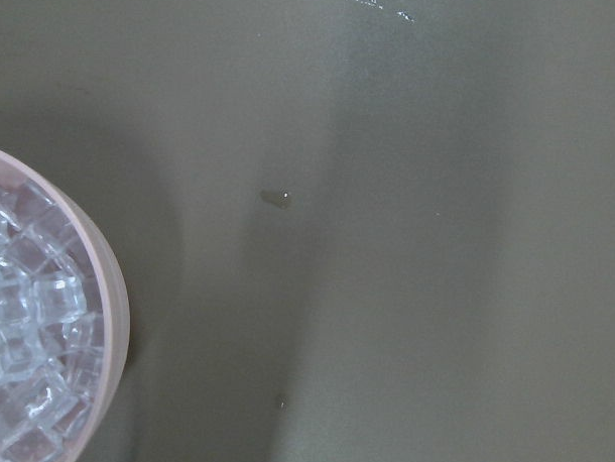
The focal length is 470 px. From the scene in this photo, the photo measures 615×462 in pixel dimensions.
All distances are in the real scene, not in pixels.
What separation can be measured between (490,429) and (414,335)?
0.250 feet

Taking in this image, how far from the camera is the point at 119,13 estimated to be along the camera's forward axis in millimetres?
331

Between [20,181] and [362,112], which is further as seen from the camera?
[362,112]

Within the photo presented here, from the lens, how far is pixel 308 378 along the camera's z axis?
0.309 metres

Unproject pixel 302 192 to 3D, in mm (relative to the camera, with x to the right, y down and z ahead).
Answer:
(-3, -27, 318)

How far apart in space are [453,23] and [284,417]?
0.291m

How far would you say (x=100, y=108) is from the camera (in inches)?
12.83

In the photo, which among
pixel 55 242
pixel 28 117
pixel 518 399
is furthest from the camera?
pixel 28 117

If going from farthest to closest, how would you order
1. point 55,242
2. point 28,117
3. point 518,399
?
point 28,117 > point 518,399 > point 55,242

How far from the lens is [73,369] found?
0.857ft

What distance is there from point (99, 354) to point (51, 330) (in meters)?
0.030

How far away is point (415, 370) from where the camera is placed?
1.008 feet

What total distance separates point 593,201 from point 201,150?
267mm

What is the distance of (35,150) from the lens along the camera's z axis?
325 mm

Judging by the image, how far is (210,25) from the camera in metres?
0.328

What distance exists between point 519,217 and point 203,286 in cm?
21.7

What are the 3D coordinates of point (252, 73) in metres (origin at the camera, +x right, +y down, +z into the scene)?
(-0.038, -0.110, 0.325)

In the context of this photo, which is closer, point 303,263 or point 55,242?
point 55,242

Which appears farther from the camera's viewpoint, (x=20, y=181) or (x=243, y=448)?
(x=243, y=448)

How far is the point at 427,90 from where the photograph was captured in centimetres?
32.0

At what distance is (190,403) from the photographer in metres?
0.310

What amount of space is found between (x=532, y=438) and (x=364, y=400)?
110 mm

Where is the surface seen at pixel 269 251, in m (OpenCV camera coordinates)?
(-0.026, 0.014, 0.315)
